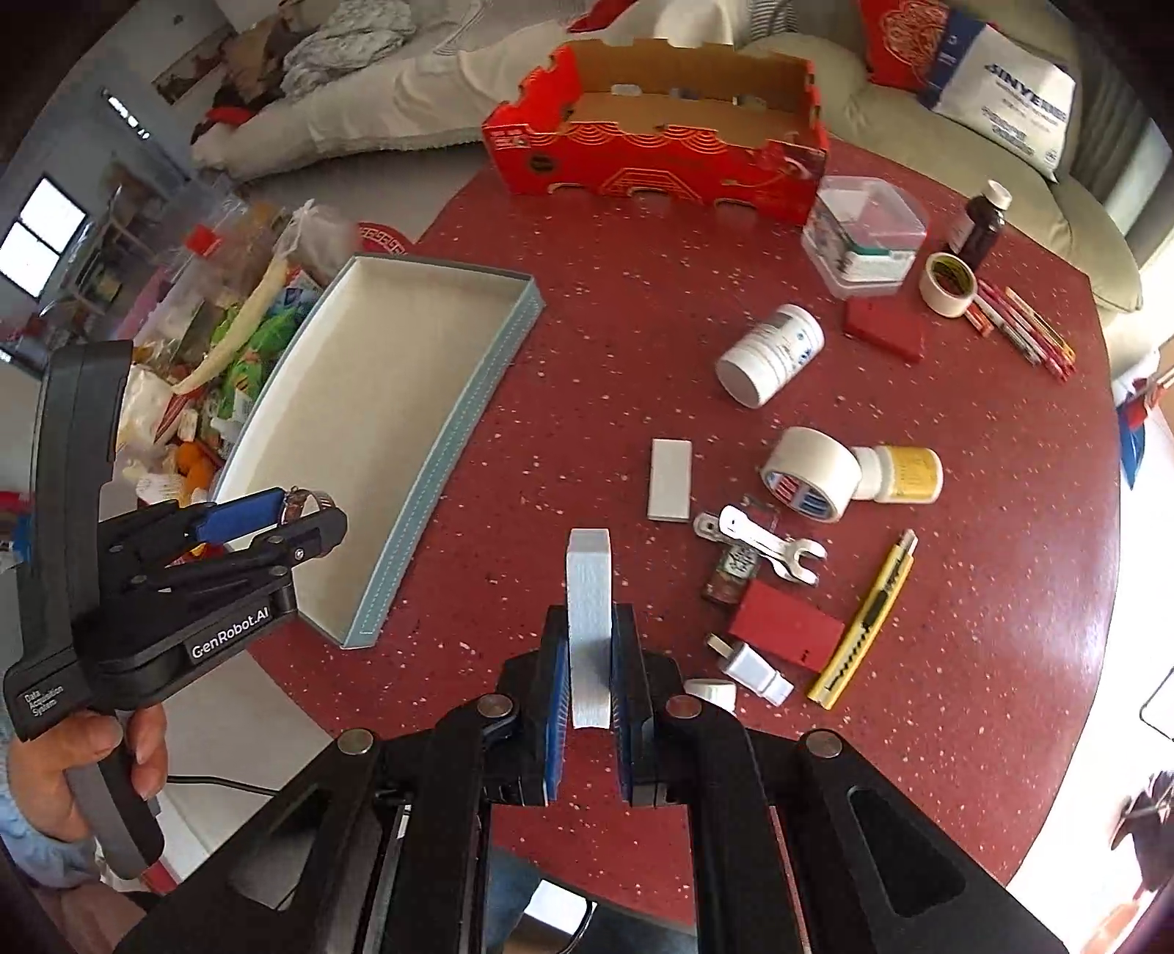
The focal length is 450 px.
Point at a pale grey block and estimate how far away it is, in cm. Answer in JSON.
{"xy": [589, 580], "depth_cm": 10.0}
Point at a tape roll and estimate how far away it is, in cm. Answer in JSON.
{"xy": [811, 470], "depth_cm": 21.6}
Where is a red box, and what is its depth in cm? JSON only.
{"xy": [789, 635], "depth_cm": 23.2}
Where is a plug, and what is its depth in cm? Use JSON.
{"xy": [753, 665], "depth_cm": 21.8}
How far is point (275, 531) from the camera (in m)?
0.152
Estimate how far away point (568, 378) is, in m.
0.310
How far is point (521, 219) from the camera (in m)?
0.362
